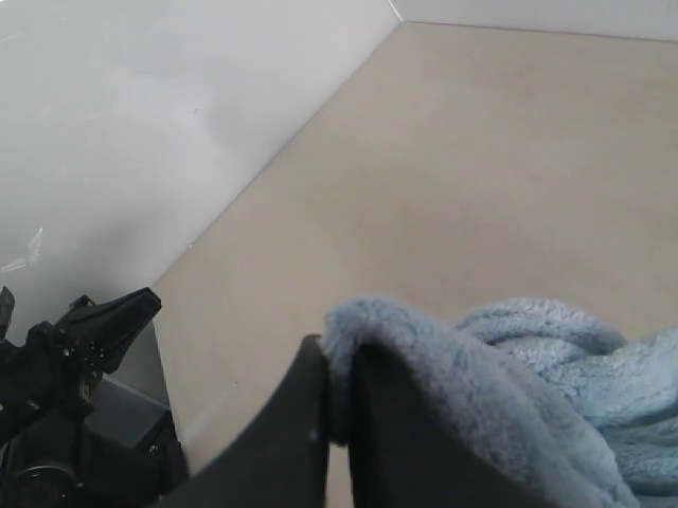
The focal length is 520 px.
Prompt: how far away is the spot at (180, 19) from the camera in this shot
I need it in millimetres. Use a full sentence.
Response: The z-distance from the camera to the spot at (180, 19) is 780 mm.

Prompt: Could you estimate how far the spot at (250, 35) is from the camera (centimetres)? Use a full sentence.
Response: The camera sees the spot at (250, 35) at a depth of 83.6 cm.

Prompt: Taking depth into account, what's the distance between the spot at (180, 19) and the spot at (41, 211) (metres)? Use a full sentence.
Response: The spot at (180, 19) and the spot at (41, 211) are 0.361 m apart.

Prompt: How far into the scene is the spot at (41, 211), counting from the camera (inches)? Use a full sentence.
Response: Looking through the camera, the spot at (41, 211) is about 31.9 in away.

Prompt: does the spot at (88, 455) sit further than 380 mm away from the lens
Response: Yes

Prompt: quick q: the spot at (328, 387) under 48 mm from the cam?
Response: No

